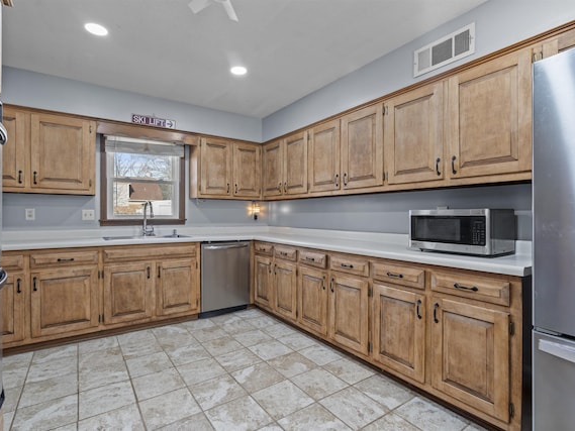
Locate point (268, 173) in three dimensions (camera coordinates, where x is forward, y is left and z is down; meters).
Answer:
(4.43, 0.27, -0.59)

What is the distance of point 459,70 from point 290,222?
2.68 meters

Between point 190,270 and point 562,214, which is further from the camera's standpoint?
point 190,270

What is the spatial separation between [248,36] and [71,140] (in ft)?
7.03

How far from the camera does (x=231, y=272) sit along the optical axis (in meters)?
3.84

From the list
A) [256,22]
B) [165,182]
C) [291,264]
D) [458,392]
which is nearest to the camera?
[458,392]

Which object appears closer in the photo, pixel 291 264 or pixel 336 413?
pixel 336 413

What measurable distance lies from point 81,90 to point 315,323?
3.43 m

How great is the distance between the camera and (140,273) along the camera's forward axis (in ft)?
10.7

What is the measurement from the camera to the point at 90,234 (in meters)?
3.50

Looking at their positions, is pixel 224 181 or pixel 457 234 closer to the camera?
pixel 457 234

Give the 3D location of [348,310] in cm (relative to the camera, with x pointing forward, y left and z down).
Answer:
(267, -50, 79)

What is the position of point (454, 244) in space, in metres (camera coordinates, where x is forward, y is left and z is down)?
(2.14, -1.09, 0.19)

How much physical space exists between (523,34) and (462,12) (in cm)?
48

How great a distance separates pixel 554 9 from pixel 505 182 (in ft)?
3.32

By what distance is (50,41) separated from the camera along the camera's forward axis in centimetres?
258

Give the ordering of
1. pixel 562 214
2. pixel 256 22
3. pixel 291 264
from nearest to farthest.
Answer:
pixel 562 214 → pixel 256 22 → pixel 291 264

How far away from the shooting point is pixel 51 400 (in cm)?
202

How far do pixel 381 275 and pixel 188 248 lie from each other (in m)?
2.15

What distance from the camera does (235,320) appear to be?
3611mm

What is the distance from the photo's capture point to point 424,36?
2580 millimetres

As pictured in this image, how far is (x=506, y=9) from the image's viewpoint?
2.11 m

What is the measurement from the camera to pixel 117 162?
3.73 m
